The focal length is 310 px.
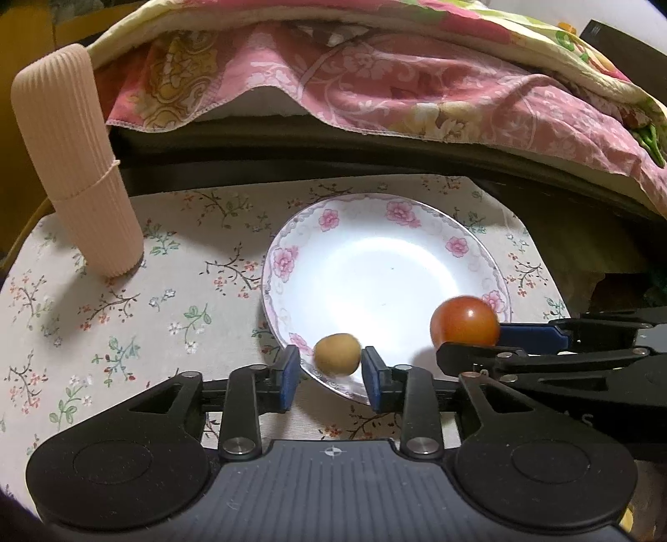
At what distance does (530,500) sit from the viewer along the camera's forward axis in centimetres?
3.8

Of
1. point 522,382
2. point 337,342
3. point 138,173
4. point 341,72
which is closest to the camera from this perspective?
point 522,382

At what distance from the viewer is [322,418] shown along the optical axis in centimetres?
17.9

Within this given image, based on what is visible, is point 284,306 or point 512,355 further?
point 284,306

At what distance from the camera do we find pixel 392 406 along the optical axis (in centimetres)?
10.1

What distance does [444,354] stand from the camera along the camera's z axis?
0.152 m

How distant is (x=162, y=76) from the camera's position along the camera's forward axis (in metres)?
0.182

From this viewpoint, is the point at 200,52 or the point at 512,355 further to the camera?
the point at 200,52

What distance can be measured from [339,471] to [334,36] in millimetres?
253

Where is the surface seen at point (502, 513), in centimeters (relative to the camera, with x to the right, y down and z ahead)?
(3.0, 4.1, 3.7)

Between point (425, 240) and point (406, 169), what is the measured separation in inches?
2.69

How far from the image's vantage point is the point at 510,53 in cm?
22.9

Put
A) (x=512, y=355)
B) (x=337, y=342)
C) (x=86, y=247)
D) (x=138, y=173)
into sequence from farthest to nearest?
(x=138, y=173)
(x=86, y=247)
(x=337, y=342)
(x=512, y=355)

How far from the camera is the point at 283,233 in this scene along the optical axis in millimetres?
222

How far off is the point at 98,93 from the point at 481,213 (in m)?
0.385

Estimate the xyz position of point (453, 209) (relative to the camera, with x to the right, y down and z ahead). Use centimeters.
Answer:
(12.0, -7.1, 28.7)

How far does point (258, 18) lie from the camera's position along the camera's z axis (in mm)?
170

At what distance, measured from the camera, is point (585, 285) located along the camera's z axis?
0.587m

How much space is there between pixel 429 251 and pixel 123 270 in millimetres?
259

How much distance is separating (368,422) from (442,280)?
12.8cm

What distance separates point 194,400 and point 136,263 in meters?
0.206

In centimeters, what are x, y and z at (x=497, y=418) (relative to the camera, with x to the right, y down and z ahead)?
(4.1, 3.4, 6.4)
